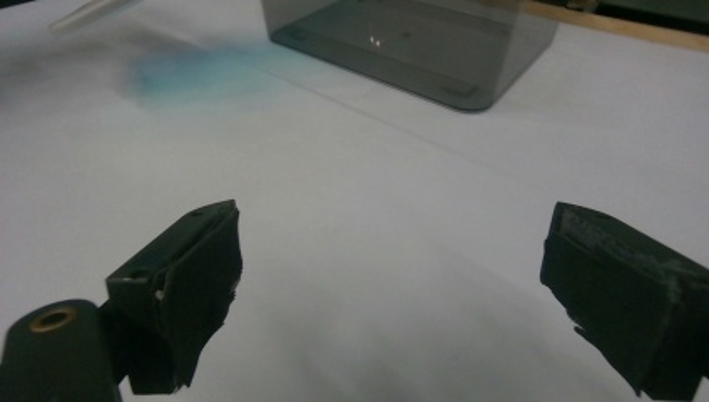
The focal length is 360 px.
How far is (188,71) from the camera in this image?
30.8 centimetres

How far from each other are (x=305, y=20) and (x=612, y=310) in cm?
32.7

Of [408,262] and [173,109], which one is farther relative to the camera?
[173,109]

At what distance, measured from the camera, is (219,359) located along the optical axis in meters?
0.146

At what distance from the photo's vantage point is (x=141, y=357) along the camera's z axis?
6.4 cm

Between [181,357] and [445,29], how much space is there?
1.130 feet

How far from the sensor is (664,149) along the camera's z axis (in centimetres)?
22.4

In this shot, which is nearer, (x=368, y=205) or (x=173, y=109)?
(x=368, y=205)

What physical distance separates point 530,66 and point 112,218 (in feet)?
1.044

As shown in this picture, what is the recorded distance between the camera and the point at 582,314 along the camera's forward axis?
78mm

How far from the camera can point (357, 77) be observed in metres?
0.293

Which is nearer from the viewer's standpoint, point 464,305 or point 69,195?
point 464,305

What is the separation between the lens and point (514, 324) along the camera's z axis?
0.501ft

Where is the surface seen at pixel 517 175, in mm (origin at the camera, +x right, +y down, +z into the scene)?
(96, -15, 212)

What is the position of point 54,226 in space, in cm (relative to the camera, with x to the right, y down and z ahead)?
(-16.2, 1.4, 19.5)

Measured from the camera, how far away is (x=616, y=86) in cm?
27.6
